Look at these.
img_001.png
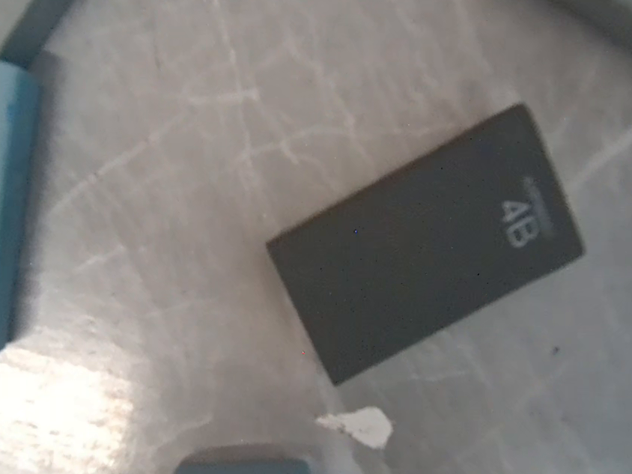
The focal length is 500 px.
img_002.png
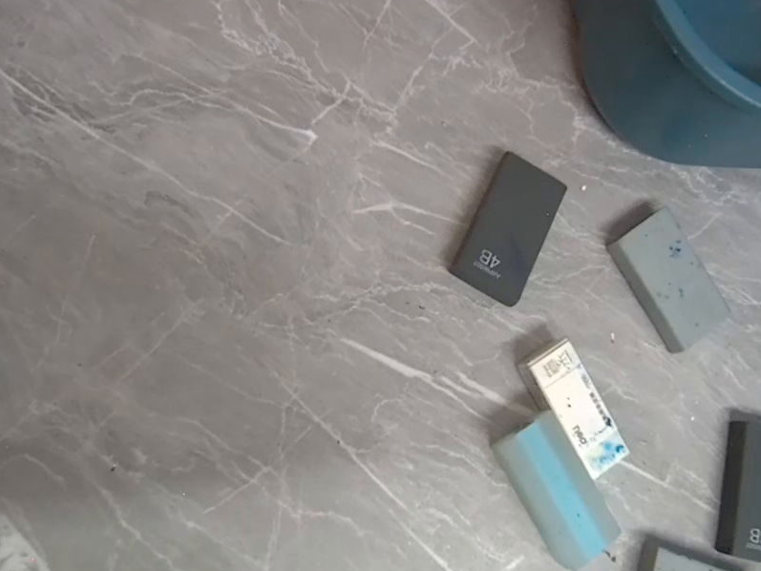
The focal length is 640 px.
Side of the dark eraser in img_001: right.
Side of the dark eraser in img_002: right.
